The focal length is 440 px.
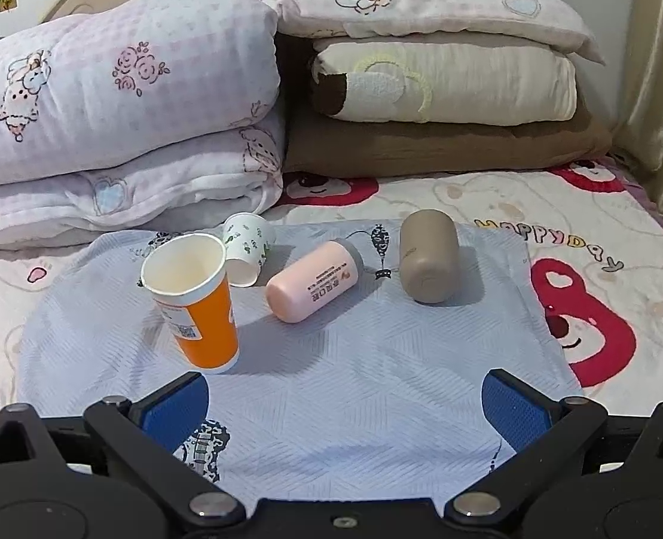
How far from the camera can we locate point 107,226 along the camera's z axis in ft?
2.120

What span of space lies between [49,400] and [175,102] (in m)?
0.416

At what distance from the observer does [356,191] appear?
76.4 cm

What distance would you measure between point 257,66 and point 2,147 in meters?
0.415

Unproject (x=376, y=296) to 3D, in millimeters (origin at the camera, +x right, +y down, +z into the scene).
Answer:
(55, 33, 542)

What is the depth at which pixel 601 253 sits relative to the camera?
0.620m

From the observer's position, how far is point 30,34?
1.918 ft

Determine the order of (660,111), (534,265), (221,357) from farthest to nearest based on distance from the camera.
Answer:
1. (660,111)
2. (534,265)
3. (221,357)

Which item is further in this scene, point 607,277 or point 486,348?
point 607,277

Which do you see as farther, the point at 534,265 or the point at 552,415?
the point at 534,265

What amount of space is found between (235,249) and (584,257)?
51.9 cm

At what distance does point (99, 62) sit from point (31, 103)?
125mm

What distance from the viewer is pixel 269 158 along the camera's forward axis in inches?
26.85

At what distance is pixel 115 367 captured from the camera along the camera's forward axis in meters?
0.459

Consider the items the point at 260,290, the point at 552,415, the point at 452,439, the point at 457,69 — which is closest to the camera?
the point at 552,415

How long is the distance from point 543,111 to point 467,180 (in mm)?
198

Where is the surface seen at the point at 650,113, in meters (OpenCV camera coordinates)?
(0.917, -0.457, 0.986)

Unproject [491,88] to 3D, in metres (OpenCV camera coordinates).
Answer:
(0.271, -0.309, 0.680)

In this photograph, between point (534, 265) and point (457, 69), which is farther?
point (457, 69)

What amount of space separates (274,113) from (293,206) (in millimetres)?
194

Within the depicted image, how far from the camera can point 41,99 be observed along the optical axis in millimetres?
519

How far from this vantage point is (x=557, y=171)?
0.784m

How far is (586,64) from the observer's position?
1.103 metres
